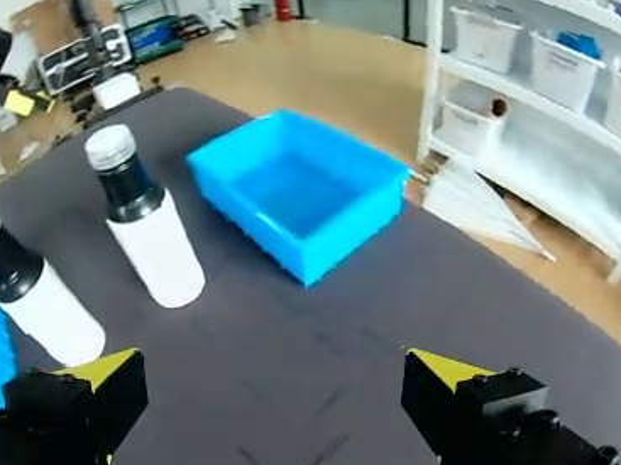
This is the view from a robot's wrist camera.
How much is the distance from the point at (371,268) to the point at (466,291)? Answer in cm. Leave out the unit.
10.9
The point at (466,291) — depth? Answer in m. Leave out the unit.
0.359
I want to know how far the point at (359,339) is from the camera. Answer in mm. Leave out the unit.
332
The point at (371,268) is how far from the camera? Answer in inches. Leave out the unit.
15.3
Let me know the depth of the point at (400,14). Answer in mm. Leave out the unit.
3112
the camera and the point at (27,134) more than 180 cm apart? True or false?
True.
